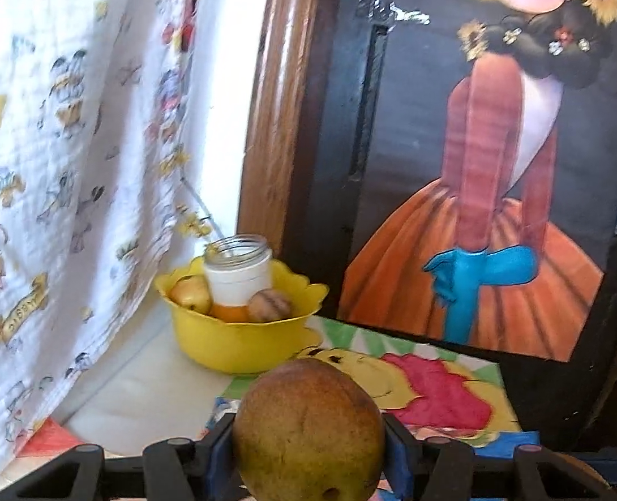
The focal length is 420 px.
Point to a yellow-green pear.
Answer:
(309, 440)

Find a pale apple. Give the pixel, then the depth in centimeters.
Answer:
(191, 292), 49.7 centimeters

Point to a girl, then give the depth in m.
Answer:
[502, 153], 0.770 m

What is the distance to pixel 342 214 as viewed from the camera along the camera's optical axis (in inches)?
33.40

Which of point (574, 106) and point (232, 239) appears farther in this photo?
point (574, 106)

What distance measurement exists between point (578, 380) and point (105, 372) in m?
1.037

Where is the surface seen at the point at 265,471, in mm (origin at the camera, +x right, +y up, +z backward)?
(-12, -61, -104)

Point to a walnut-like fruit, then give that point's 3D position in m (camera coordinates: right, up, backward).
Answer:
[269,305], at (-0.043, -0.059, -0.453)

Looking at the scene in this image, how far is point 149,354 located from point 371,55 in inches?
26.16

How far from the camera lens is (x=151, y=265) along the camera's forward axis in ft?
1.601

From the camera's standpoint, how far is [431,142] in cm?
78.5

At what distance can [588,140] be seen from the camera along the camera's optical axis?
2.402 feet

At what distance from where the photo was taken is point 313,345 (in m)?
0.602

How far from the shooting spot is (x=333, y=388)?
117 mm

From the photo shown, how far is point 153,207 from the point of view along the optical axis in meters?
0.461

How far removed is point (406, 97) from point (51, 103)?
668 millimetres

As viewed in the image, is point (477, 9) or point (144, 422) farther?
point (477, 9)

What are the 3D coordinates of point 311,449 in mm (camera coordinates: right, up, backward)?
(1, -52, -102)

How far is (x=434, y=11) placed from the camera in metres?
0.715

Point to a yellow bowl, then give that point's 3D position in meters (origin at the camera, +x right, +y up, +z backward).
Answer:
(243, 343), at (-0.075, -0.105, -0.464)

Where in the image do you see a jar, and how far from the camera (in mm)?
(240, 266), 472 mm

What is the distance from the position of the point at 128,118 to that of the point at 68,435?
0.324 meters

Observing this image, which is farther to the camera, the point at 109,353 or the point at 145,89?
the point at 109,353
